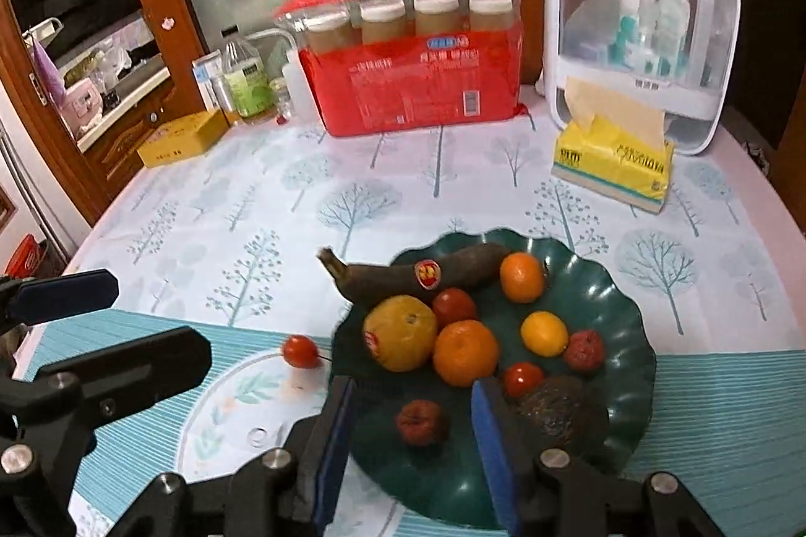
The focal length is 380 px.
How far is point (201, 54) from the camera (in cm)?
58.5
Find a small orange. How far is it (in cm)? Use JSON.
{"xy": [465, 352], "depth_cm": 24.3}
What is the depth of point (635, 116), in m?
0.35
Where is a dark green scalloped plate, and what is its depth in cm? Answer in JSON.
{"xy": [441, 483], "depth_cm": 22.1}
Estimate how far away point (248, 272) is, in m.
0.38
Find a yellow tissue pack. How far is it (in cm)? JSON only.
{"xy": [613, 148], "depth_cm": 34.2}
